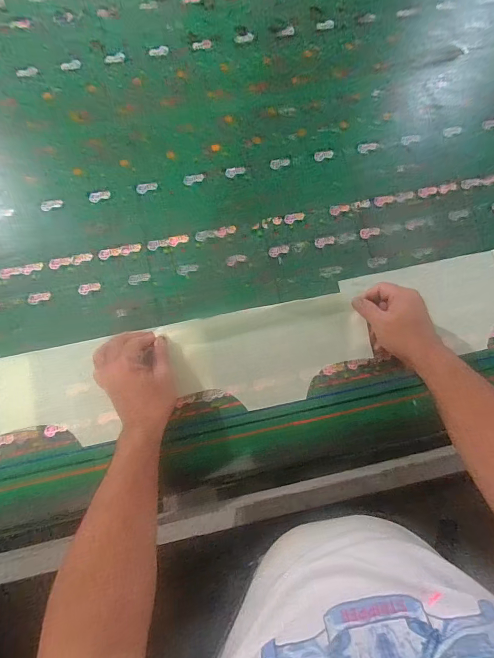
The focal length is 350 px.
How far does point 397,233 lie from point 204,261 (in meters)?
0.315

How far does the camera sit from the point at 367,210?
59.1 centimetres

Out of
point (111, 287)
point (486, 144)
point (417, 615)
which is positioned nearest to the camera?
point (417, 615)

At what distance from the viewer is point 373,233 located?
58.0 centimetres

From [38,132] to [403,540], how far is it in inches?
32.34

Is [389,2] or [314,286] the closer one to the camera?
[314,286]

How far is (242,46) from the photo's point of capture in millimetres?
682

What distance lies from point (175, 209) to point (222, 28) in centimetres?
37.0

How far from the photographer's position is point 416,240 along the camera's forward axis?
0.577m

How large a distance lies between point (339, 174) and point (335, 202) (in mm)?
53

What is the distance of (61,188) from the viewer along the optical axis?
61.8cm

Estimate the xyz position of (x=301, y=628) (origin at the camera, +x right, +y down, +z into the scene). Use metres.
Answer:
(0.047, 0.254, 0.276)

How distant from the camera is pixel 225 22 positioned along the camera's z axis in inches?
27.40

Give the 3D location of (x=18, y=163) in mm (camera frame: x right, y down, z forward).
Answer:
(-377, -270, 634)

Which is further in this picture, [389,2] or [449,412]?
[389,2]

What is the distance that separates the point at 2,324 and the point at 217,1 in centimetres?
68.9

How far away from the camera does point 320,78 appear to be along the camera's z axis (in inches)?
26.13

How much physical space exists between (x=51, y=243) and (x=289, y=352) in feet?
1.364

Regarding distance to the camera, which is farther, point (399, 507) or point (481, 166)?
point (481, 166)

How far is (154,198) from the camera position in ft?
2.002

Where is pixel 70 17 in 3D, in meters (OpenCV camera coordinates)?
(-0.315, -0.557, 0.707)

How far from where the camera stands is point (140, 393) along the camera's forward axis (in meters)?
0.453

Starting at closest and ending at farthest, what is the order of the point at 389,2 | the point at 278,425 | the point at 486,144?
the point at 278,425 < the point at 486,144 < the point at 389,2
